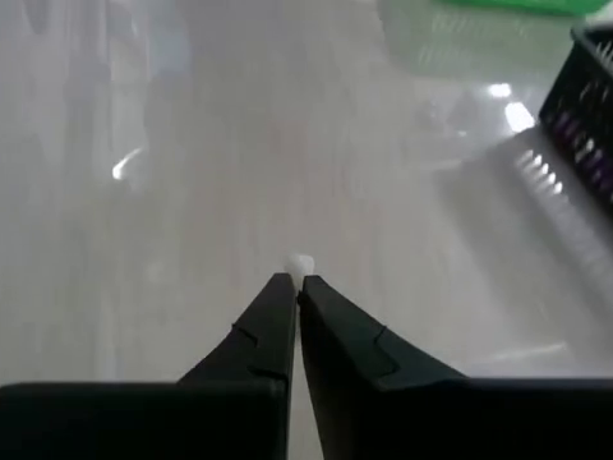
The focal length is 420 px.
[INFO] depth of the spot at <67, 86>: 20.6 centimeters.
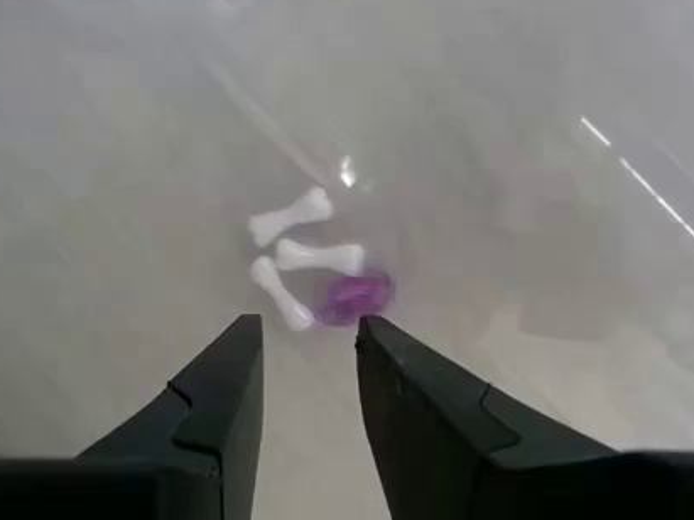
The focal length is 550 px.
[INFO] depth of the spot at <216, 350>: 8.6 centimeters.
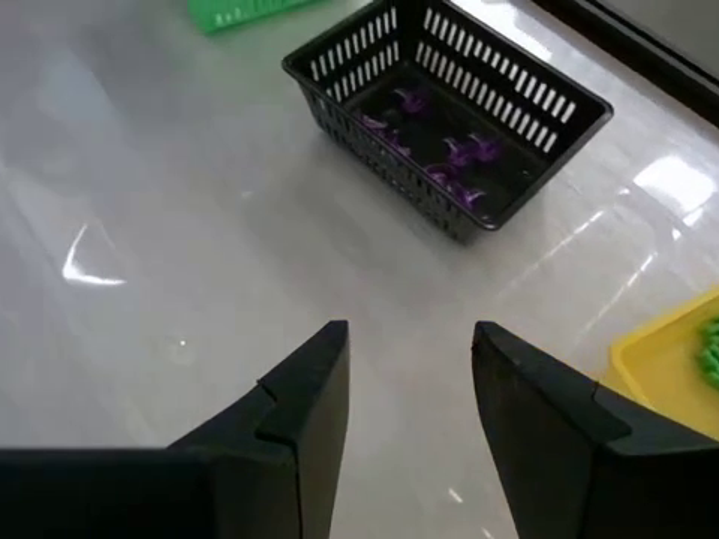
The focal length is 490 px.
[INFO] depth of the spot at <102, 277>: 27.3 centimeters.
